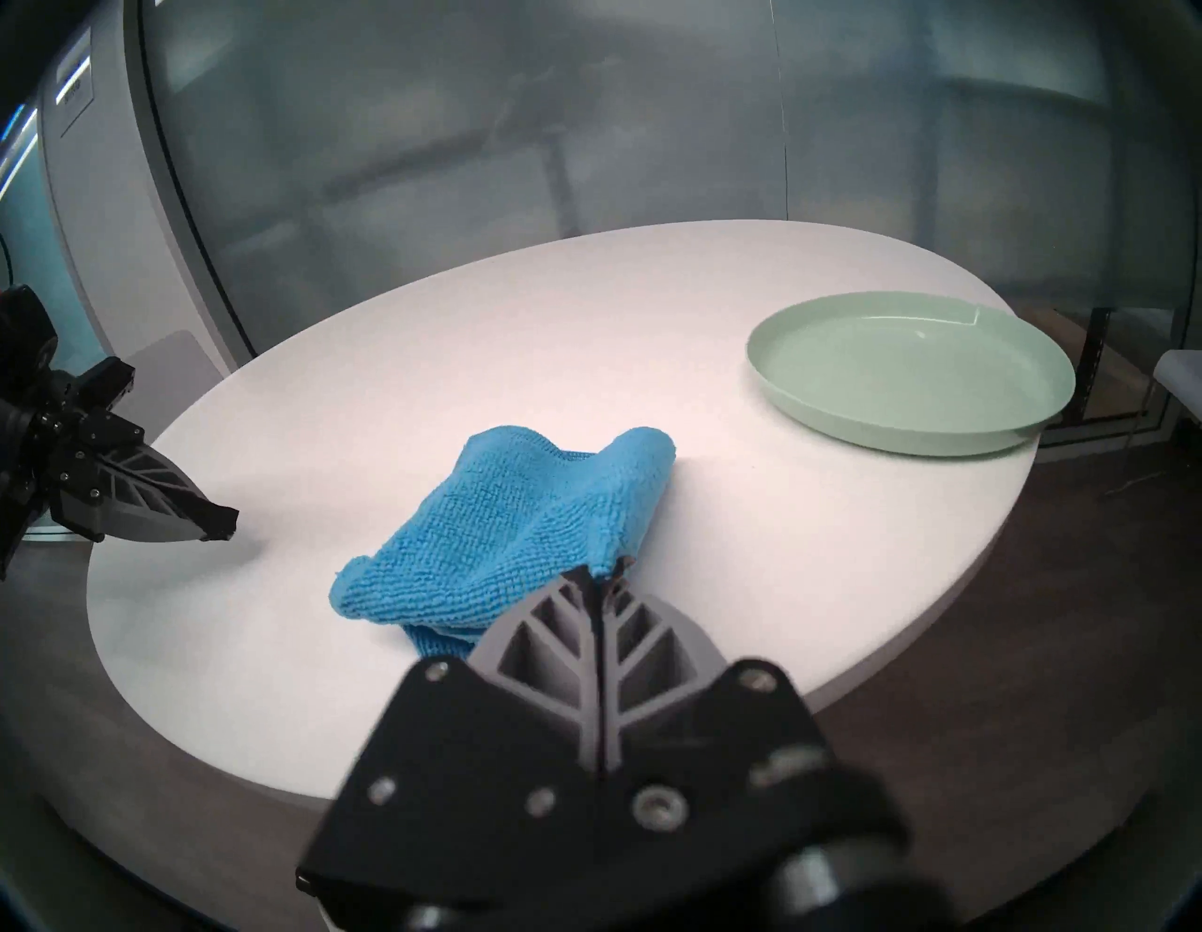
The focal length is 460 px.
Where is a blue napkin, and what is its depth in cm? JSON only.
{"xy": [490, 539], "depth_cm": 15.3}
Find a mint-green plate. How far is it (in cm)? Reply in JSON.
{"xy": [882, 370], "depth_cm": 26.5}
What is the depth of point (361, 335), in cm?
58.1
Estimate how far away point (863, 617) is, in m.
0.145
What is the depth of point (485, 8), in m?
0.693
